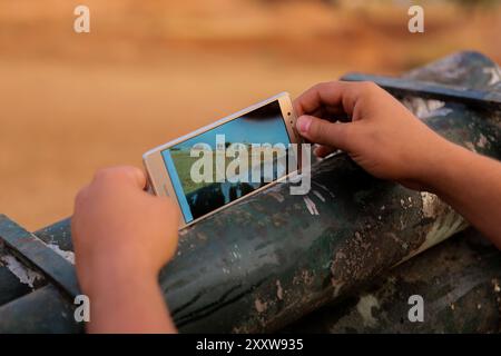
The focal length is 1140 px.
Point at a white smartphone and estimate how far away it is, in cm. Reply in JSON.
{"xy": [226, 159], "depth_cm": 103.0}
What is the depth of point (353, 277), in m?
1.00
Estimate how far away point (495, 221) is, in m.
0.99
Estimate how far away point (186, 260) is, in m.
0.92
